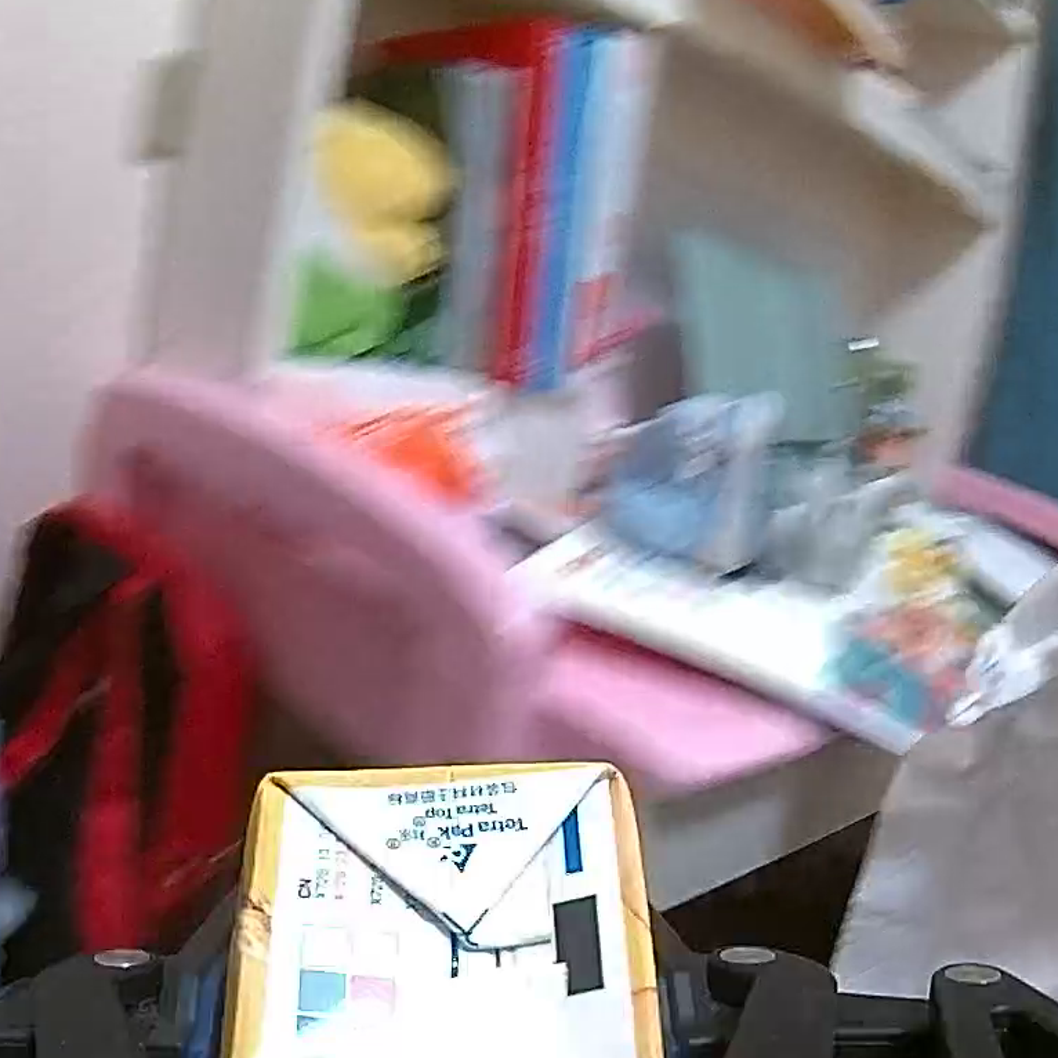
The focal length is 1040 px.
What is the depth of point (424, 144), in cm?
67.1
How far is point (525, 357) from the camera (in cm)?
73.7
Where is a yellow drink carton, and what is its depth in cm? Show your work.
Position in the image: (442, 956)
Edges: (236, 929), (655, 974)
Size in pixels = √((655 - 236)² + (974 - 929)²) = 421 px
True size ≈ 4.4 cm
Distance from the camera = focal length · true size / size in pixels = 1040 · 4.4 / 421 = 10.9 cm
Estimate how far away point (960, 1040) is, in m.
0.076
